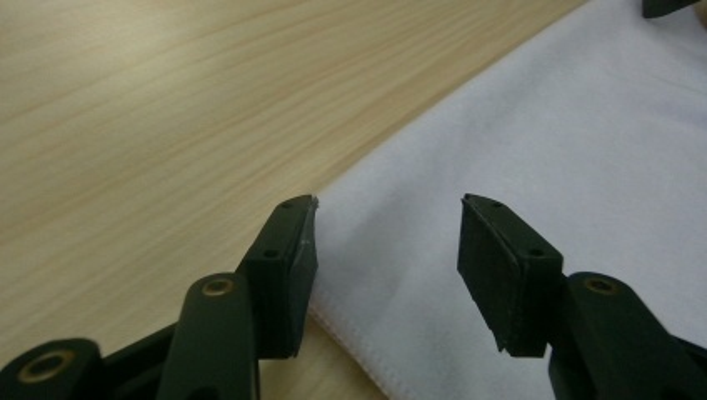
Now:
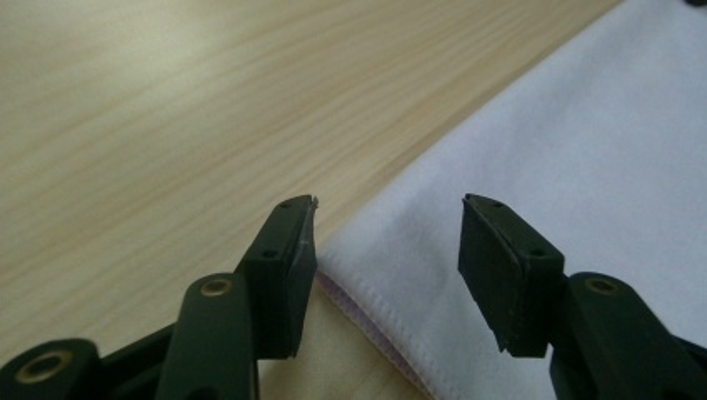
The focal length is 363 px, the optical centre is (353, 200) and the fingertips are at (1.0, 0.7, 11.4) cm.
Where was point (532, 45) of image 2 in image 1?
[488, 48]
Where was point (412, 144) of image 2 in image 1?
[368, 139]
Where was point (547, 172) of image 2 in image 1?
[496, 168]
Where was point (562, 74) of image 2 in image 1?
[512, 76]
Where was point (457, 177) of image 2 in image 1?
[407, 171]
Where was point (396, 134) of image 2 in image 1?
[353, 129]
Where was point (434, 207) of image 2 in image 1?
[383, 202]
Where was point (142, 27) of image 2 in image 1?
[99, 16]
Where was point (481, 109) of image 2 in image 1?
[435, 107]
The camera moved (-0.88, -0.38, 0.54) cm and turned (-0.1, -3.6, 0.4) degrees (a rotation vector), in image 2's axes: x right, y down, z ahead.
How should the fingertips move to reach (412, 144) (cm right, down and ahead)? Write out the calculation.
In image 1: (368, 139)
Lens distortion: small
With the camera's turn undone = (368, 139) rotated by (0.1, 3.6, -0.4) degrees = (391, 138)
Parallax in x = 391 - 412 = -21 px
Pixels from centre = 391 - 353 = 38 px
Depth = (focal length · move right - pixels from centre · move ahead) / parallax = (363 · (-0.88) - 38 · 0.54) / (-21) = (-319.44 - 20.52) / (-21) = -339.96 / (-21) = 16.2 cm
Right of the camera = (x - centre x) · depth / focal length = (412 - 353) · 16.2 / 363 = 2.6 cm
Down from the camera = (y - centre y) · depth / focal length = (144 - 200) · 16.2 / 363 = -2.5 cm
From the fingertips = (right, down, depth) - fingertips = (2.6, -2.5, 16.2) - (1.0, 0.7, 11.4) = (1.6, -3.2, 4.8) cm
Between the fingers? no
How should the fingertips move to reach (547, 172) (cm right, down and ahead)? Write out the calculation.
In image 1: (496, 168)
Lens distortion: small
With the camera's turn undone = (496, 168) rotated by (0.1, 3.6, -0.4) degrees = (523, 165)
Parallax in x = 523 - 547 = -24 px
Pixels from centre = 523 - 353 = 170 px
Depth = (focal length · move right - pixels from centre · move ahead) / parallax = (363 · (-0.88) - 170 · 0.54) / (-24) = (-319.44 - 91.8) / (-24) = -411.24 / (-24) = 17.1 cm
Right of the camera = (x - centre x) · depth / focal length = (547 - 353) · 17.1 / 363 = 9.1 cm
Down from the camera = (y - centre y) · depth / focal length = (172 - 200) · 17.1 / 363 = -1.3 cm
From the fingertips = (right, down, depth) - fingertips = (9.1, -1.3, 17.1) - (1.0, 0.7, 11.4) = (8.1, -2.0, 5.7) cm
Between the fingers? no
